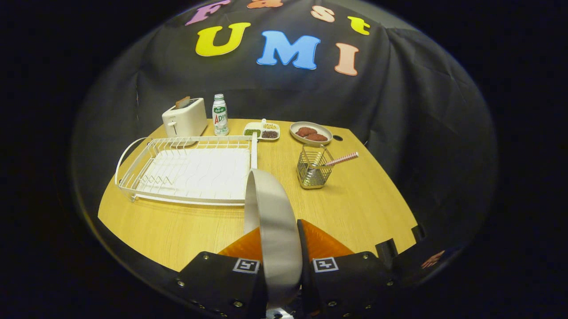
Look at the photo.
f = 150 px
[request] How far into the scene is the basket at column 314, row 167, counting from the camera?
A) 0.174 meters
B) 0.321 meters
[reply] B)
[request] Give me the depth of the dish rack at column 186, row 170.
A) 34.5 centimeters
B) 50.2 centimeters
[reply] A)
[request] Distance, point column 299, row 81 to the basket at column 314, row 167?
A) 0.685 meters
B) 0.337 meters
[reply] A)
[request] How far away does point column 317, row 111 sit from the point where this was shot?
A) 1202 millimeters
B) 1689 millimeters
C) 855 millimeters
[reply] C)
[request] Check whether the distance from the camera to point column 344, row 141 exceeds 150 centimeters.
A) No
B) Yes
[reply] A)
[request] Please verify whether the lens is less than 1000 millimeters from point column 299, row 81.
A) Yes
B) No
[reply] A)
